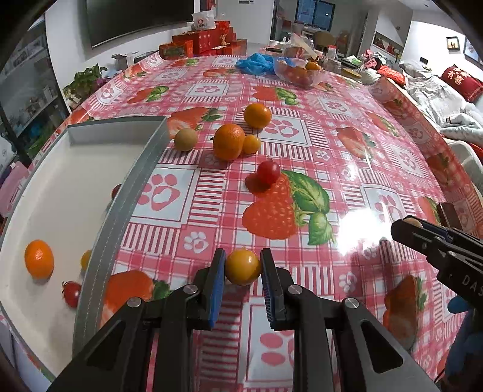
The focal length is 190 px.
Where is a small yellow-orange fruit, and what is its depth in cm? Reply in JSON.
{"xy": [243, 268], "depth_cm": 10.1}
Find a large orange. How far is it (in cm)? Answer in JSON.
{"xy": [229, 141], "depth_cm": 16.9}
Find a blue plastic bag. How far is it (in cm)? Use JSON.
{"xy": [255, 63], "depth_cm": 35.4}
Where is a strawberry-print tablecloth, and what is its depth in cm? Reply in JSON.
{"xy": [332, 157], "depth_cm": 21.0}
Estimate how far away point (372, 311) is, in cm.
11.3
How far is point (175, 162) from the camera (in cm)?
18.9
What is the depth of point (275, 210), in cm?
16.4
